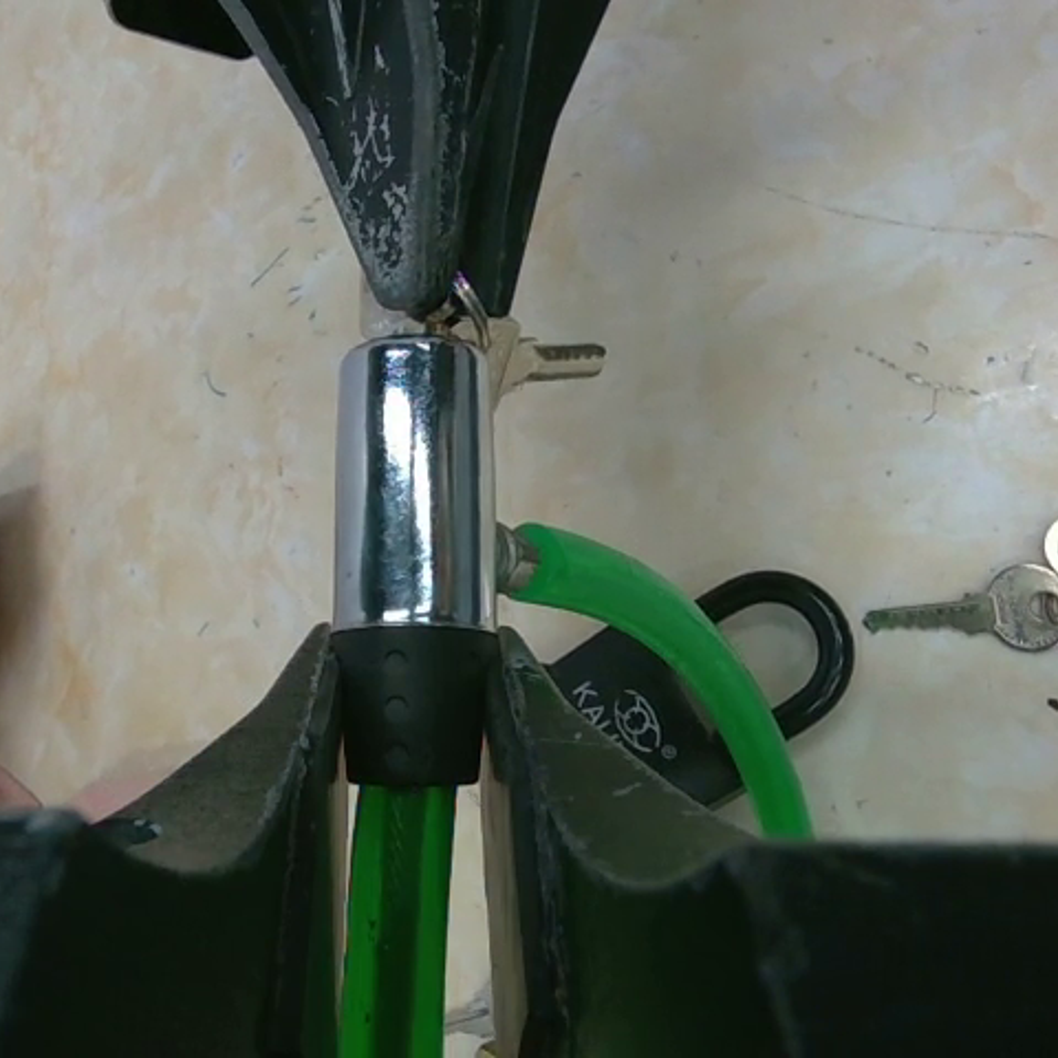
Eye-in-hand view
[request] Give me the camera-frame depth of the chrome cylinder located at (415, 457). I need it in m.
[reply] 0.121 meters
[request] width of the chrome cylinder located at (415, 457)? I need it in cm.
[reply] 2.1 centimeters
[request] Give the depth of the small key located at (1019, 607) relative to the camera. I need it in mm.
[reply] 214 millimeters
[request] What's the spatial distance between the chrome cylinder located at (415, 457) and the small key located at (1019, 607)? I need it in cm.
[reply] 16.7 centimeters
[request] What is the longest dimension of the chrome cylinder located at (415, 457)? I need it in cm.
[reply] 3.8 centimeters
